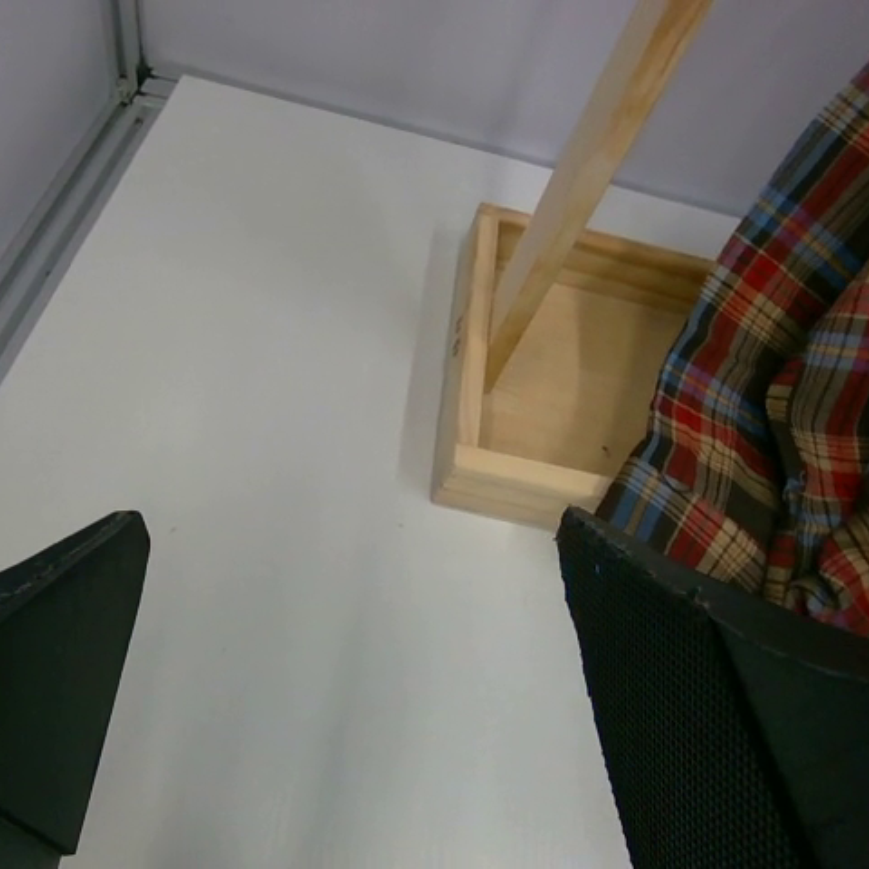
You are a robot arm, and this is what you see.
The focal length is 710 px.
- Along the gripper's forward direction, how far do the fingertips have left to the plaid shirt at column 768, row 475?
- 0.177 metres
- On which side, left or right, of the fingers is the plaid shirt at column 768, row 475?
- right
